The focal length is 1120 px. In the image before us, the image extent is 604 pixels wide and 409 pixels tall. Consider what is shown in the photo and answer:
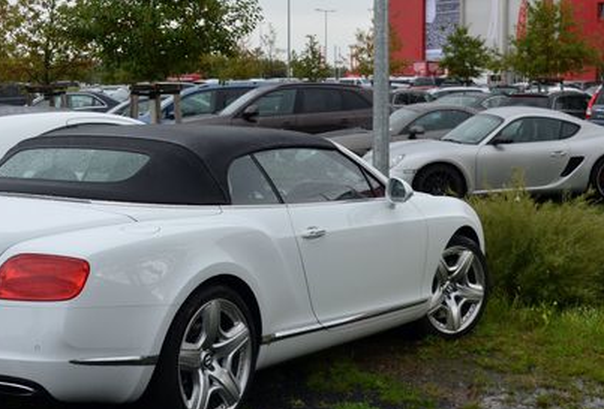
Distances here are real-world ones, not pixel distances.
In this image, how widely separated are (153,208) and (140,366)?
2.89 feet

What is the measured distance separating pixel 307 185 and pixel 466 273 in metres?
1.74

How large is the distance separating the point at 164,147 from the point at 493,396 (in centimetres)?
229

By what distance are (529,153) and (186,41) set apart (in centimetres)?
596

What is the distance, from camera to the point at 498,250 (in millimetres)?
9047

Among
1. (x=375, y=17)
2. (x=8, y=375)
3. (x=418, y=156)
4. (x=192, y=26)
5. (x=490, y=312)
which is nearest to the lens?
(x=8, y=375)

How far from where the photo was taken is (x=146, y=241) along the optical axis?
16.6 feet

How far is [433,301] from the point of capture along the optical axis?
7.24 metres

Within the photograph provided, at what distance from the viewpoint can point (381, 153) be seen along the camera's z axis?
10104 millimetres

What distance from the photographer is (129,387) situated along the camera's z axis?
4.96 meters

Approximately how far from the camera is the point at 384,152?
1008 cm

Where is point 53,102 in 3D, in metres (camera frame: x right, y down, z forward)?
(-4.91, -2.01, 21.87)

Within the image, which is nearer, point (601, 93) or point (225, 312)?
point (225, 312)

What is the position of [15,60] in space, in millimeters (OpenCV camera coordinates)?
(-5514, -2774, 21301)

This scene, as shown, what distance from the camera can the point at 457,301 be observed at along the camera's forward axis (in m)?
7.59

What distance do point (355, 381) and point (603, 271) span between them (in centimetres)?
358

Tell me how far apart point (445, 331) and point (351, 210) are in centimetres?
138

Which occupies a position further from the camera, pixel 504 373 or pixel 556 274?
pixel 556 274

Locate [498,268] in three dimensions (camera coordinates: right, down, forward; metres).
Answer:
(1.55, 0.51, 8.93)

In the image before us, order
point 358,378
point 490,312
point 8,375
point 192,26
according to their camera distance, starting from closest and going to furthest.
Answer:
point 8,375 < point 358,378 < point 490,312 < point 192,26

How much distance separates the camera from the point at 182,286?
16.8 feet

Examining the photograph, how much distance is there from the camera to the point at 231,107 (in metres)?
17.9

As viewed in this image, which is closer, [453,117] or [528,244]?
[528,244]
